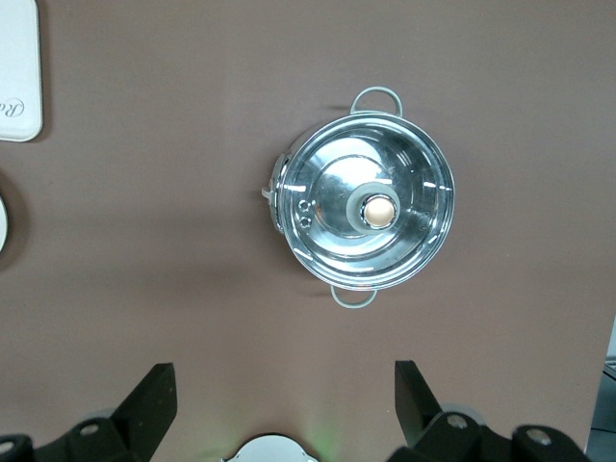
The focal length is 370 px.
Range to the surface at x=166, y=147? Its depth is about 58 cm.
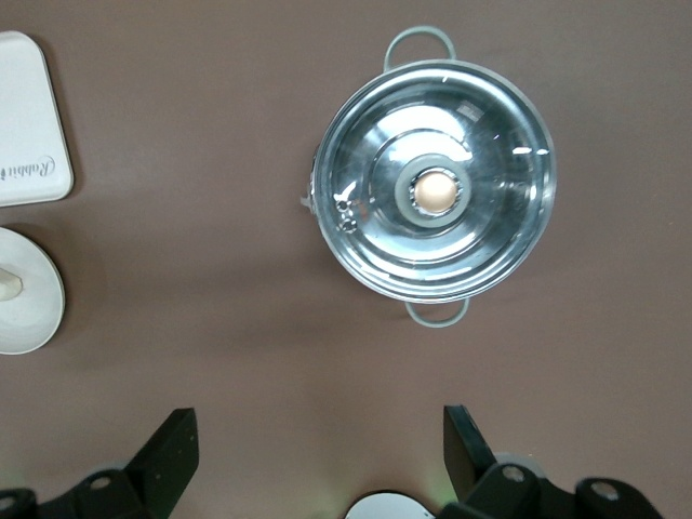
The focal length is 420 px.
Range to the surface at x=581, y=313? Its depth is about 56 cm.
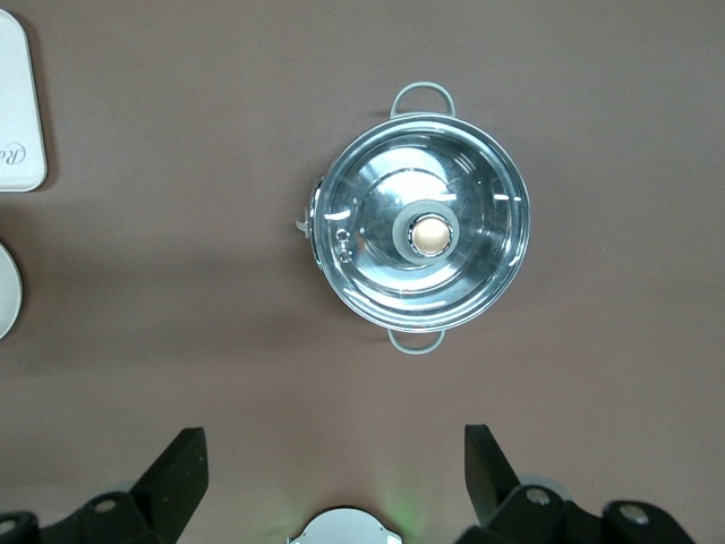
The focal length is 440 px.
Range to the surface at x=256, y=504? Its depth is about 70 cm.
